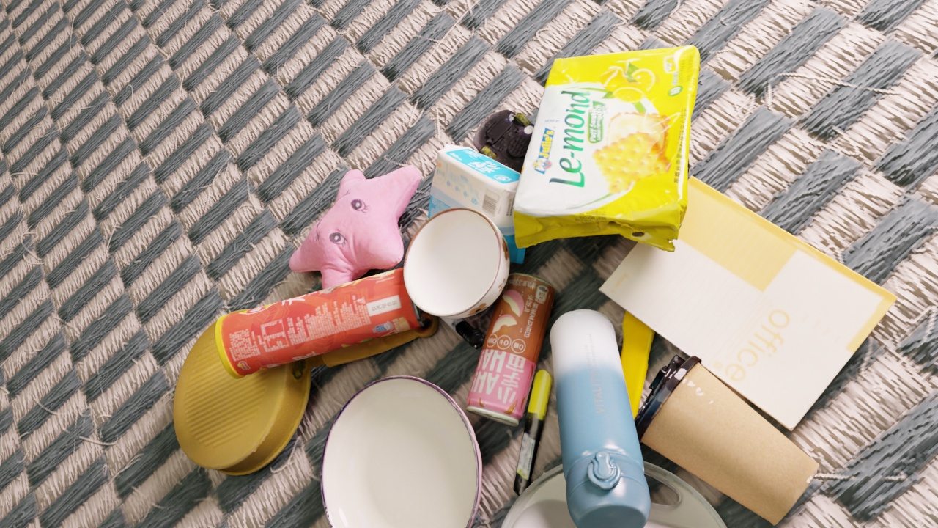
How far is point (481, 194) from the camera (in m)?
0.717
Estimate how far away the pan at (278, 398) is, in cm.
79.4
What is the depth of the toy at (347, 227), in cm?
81.1
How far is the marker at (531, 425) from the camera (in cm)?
66.4
